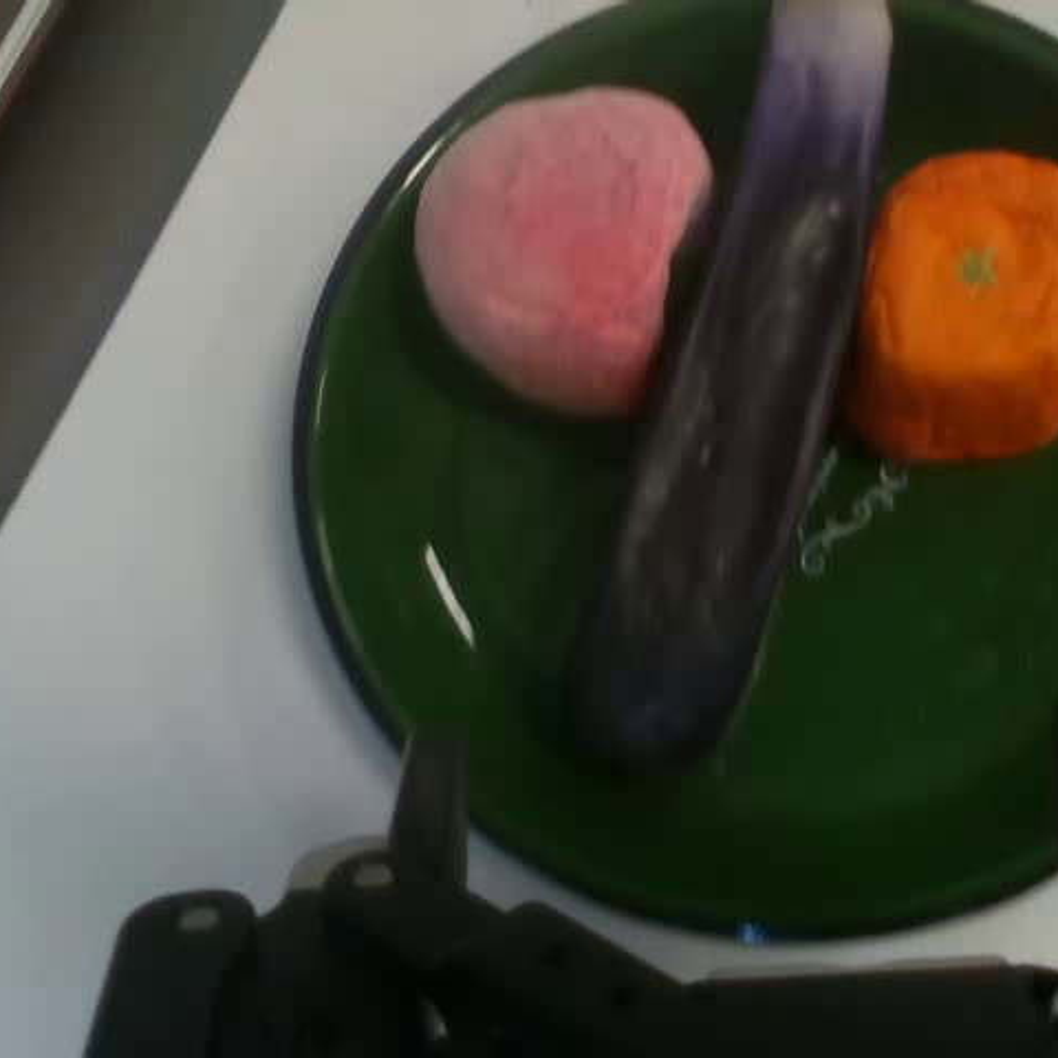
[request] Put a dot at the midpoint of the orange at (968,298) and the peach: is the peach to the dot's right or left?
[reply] Left
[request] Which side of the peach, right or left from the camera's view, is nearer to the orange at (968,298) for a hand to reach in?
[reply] Right
